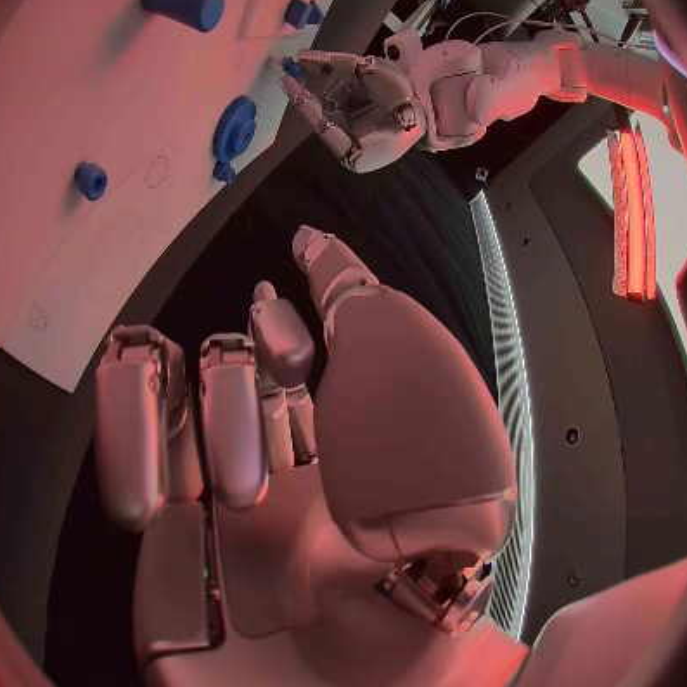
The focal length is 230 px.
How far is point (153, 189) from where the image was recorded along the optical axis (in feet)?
0.415

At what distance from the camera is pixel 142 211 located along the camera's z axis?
128 mm

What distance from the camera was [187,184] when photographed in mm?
169

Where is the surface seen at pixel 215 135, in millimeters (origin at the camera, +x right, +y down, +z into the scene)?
(-119, -156, 162)

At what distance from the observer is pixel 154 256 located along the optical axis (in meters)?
0.176

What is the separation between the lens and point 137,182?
10.6 cm

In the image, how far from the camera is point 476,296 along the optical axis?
186.4cm

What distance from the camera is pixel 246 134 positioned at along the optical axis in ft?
0.617

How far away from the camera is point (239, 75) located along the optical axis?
0.136 meters

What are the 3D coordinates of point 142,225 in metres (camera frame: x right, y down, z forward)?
(-0.166, -0.076, 0.137)

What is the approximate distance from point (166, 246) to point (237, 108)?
133 millimetres

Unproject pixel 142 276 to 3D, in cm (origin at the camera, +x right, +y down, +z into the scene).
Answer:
(-19.4, -5.0, 16.9)

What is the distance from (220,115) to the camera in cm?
15.1
